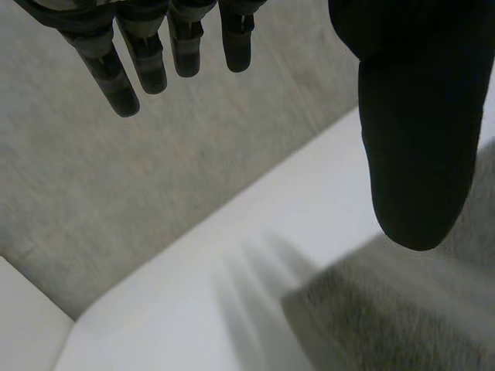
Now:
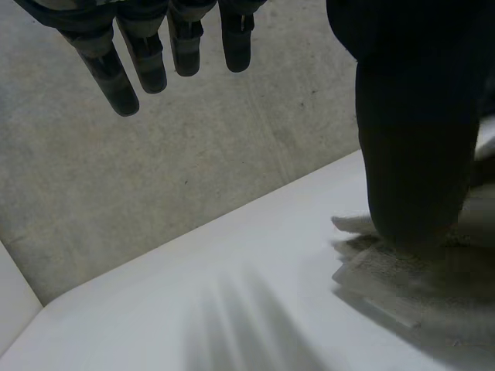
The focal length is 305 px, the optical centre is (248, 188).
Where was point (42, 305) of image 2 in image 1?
[73, 320]
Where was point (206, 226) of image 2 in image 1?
[235, 200]
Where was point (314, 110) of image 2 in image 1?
[336, 40]
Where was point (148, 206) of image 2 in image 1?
[165, 190]
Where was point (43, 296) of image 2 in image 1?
[71, 310]
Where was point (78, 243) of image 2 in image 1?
[95, 245]
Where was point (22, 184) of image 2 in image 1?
[13, 191]
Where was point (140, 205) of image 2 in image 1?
[155, 190]
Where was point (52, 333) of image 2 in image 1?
[93, 359]
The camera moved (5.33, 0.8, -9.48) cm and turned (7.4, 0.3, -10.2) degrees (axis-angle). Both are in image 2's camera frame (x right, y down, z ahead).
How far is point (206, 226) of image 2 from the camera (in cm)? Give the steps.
Same point in image 1: (235, 200)
Lens distortion: small
Without the rotation = (235, 200) rotated by (-7.4, -0.3, 10.2) degrees = (228, 237)
Shift in x = 228 - 206 = 22 px
Pixels from centre = 228 - 248 = -20 px
Depth = (focal length · move right - pixels from centre · move ahead) / shift = (305 · 5.33 - (-20) · (-9.48)) / 22 = (1625.65 - 189.6) / 22 = 1436.05 / 22 = 65.3 cm
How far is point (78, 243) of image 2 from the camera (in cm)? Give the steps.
Same point in image 1: (95, 245)
Lens distortion: small
Without the rotation = (95, 245) rotated by (-7.4, -0.3, 10.2) degrees = (77, 258)
Shift in y = 258 - 243 = 15 px
Pixels from centre = 258 - 188 = 70 px
Depth = (focal length · move down - pixels from centre · move ahead) / shift = (305 · 0.8 - 70 · (-9.48)) / 15 = (244 - (-663.6)) / 15 = 907.6 / 15 = 60.5 cm
